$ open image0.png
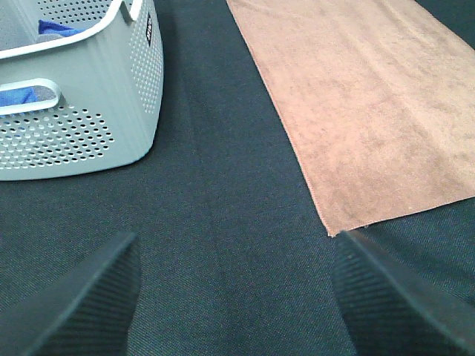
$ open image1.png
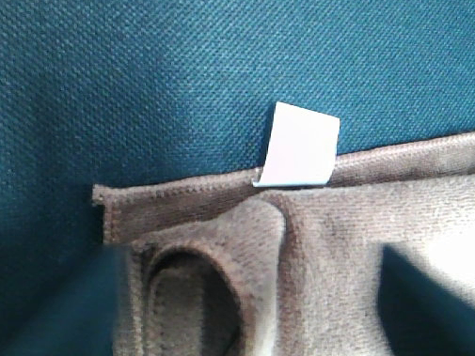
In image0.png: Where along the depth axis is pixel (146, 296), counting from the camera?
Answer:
0.368 meters
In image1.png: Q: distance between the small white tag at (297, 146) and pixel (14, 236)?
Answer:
0.101 meters
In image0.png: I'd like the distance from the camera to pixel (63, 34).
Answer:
0.621 meters
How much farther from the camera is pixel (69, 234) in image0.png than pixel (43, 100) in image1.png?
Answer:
0.277 meters
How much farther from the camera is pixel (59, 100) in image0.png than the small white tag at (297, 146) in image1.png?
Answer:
0.190 meters
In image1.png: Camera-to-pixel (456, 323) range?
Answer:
0.084 meters
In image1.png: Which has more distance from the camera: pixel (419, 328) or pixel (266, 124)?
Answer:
pixel (266, 124)
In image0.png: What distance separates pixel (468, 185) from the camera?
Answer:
0.415 meters
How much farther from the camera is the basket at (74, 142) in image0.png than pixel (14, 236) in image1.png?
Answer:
0.281 meters
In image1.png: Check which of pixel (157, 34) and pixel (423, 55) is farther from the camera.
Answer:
pixel (423, 55)
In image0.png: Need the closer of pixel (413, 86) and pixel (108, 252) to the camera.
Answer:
pixel (108, 252)
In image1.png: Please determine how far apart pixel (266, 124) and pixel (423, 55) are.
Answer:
0.084 meters
